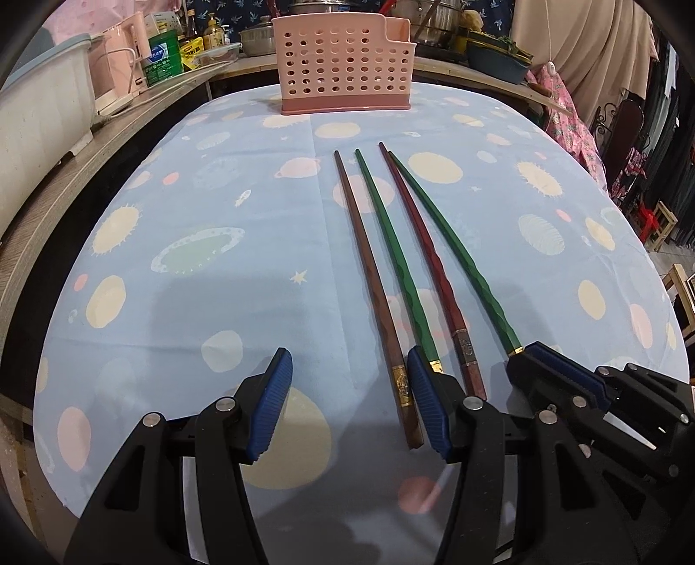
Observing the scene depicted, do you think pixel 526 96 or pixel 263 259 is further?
pixel 526 96

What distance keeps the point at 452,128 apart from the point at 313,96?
18.6 centimetres

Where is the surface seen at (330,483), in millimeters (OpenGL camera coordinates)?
(-8, -87, -91)

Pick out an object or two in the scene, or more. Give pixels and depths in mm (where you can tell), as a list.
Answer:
- pink perforated utensil holder (345, 65): 258 mm
- blue patterned tablecloth (216, 304): 142 mm
- pink kettle (119, 57)
- white tub (39, 113)
- wooden counter (65, 183)

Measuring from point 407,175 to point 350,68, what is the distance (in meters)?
0.200

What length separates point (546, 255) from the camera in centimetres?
16.5

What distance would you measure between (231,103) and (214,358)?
45.3 centimetres

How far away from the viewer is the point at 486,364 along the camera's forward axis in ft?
0.399

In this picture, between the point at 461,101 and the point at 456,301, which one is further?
the point at 461,101

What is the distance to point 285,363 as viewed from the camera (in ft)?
0.366

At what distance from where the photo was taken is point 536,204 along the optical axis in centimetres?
20.1

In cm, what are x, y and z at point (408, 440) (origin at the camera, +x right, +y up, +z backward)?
(2.7, -7.1, -10.2)

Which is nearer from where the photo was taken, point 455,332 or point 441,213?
point 455,332

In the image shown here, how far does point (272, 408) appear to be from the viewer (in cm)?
8.8

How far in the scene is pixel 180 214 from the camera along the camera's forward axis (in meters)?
0.188

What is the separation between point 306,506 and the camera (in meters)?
0.084

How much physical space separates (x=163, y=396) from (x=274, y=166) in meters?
0.204

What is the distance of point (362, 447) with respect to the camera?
10.1 centimetres
